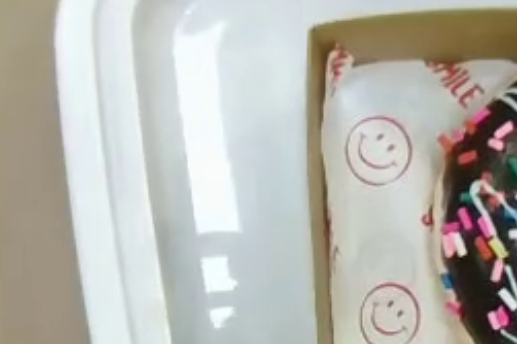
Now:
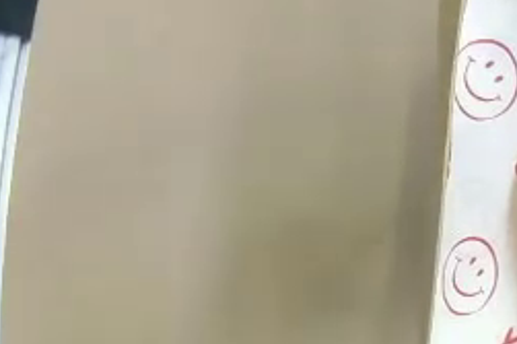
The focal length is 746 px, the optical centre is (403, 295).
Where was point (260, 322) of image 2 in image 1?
out of view
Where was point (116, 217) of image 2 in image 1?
out of view
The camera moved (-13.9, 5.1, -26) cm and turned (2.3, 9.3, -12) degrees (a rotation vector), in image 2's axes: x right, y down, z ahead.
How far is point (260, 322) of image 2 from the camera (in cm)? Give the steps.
Match in image 1: out of view, so can't triangulate
Depth by eye ≈ 40.4 cm
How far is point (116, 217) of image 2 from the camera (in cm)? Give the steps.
Match in image 1: out of view, so can't triangulate
Depth by eye ≈ 37.5 cm
